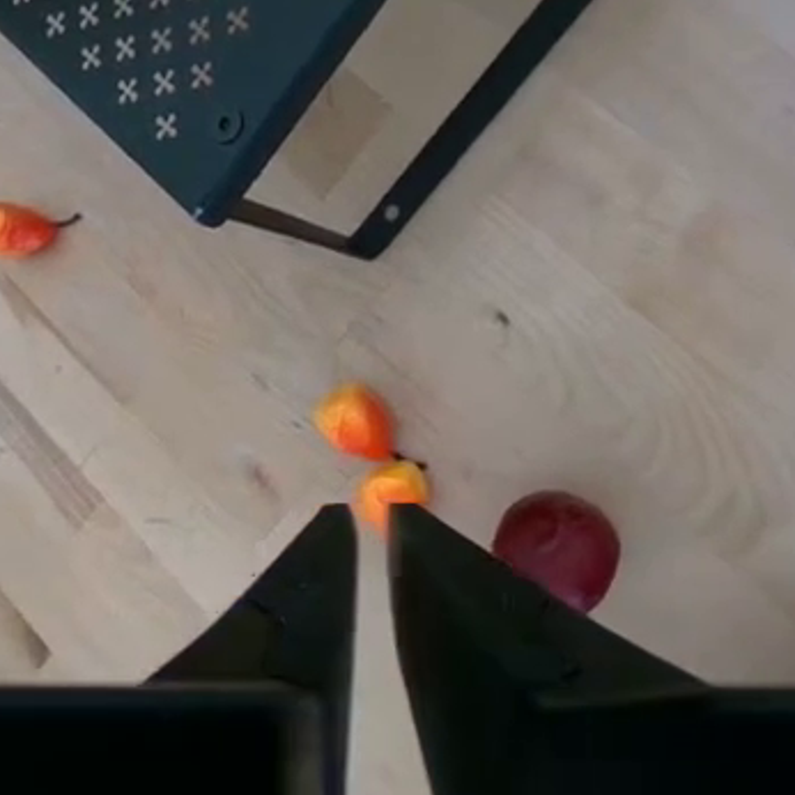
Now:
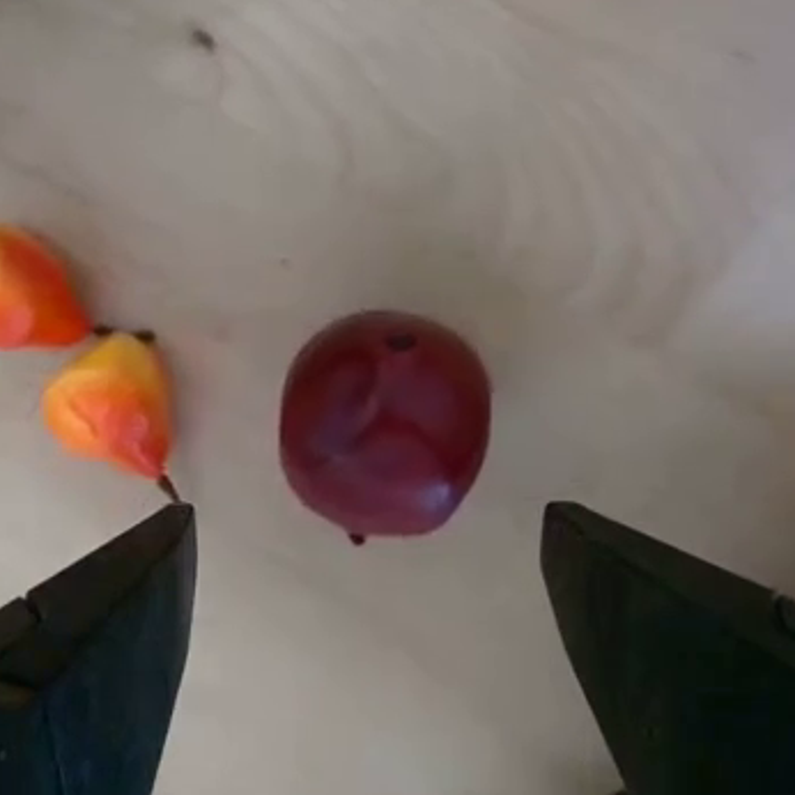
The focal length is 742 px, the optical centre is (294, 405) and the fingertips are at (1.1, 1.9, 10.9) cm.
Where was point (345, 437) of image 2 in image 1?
[533, 557]
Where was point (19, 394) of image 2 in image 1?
[334, 477]
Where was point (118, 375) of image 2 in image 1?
[408, 487]
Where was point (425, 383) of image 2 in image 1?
[584, 542]
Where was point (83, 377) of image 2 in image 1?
[389, 483]
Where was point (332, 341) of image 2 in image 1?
[535, 503]
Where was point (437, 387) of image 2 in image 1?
[590, 546]
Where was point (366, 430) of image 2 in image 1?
[546, 557]
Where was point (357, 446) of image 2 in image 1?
[539, 564]
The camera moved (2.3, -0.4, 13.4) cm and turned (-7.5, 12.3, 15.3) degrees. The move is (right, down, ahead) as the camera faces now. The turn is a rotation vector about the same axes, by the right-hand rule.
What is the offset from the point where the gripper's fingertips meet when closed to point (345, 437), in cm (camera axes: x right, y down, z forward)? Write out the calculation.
Same point in image 1: (533, 557)
Lens distortion: small
Without the rotation = (533, 557) rotated by (7.5, -12.3, -15.3) degrees = (383, 410)
Disparity in x = 383 - 345 = 38 px
Pixels from centre = 383 - 294 = 89 px
Depth = (focal length × move right - pixels from centre × move ahead) / disparity = (742 × 2.3 - 89 × 13.4) / 38 = (1706.6 - 1192.6) / 38 = 514 / 38 = 13.5 cm
Right of the camera = (x - centre x) × depth / focal length = (345 - 294) × 13.5 / 742 = 0.9 cm
Down from the camera = (y - centre y) × depth / focal length = (437 - 405) × 13.5 / 742 = 0.6 cm
From the fingertips = (right, down, depth) - fingertips = (0.9, 0.6, 13.5) - (1.1, 1.9, 10.9) = (-0.2, -1.3, 2.6) cm
Between the fingers? no
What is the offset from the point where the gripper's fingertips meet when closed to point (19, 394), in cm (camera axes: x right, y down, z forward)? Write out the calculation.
Same point in image 1: (334, 477)
Lens distortion: small
Without the rotation = (334, 477) rotated by (7.5, -12.3, -15.3) degrees = (180, 389)
Disparity in x = 180 - 19 = 161 px
Pixels from centre = 180 - 294 = -114 px
Depth = (focal length × move right - pixels from centre × move ahead) / disparity = (742 × 2.3 - (-114) × 13.4) / 161 = (1706.6 - (-1527.6)) / 161 = 3234.2 / 161 = 20.1 cm
Right of the camera = (x - centre x) × depth / focal length = (19 - 294) × 20.1 / 742 = -7.4 cm
Down from the camera = (y - centre y) × depth / focal length = (394 - 405) × 20.1 / 742 = -0.3 cm
From the fingertips = (right, down, depth) - fingertips = (-7.4, -0.3, 20.1) - (1.1, 1.9, 10.9) = (-8.5, -2.2, 9.2) cm
Between the fingers? no
